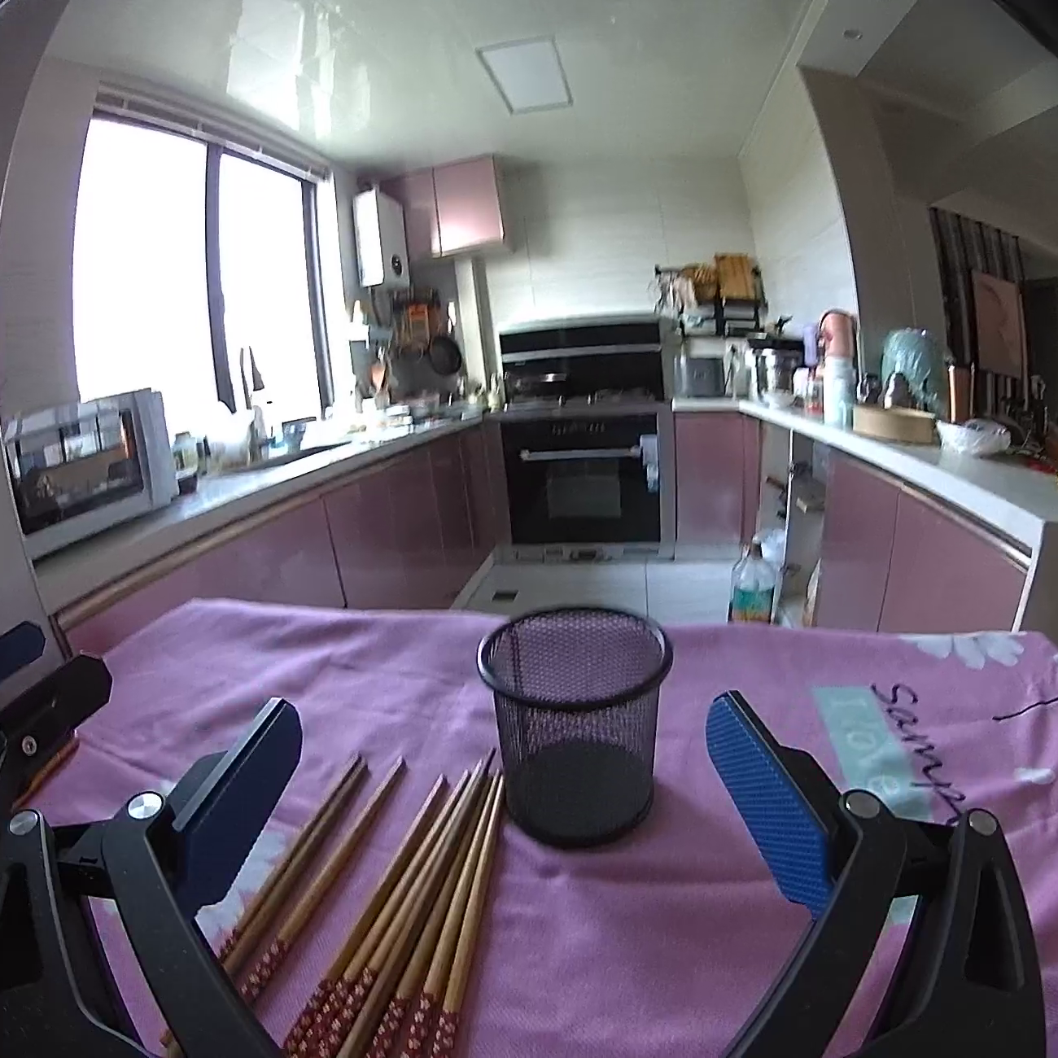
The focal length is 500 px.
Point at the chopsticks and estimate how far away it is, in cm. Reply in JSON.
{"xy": [408, 878], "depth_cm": 20.2}
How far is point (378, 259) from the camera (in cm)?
213.3
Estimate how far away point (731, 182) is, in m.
2.031
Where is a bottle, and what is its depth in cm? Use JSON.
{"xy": [752, 588], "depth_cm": 160.6}
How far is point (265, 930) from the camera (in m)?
0.170
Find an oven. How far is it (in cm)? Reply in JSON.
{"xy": [583, 480], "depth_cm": 236.3}
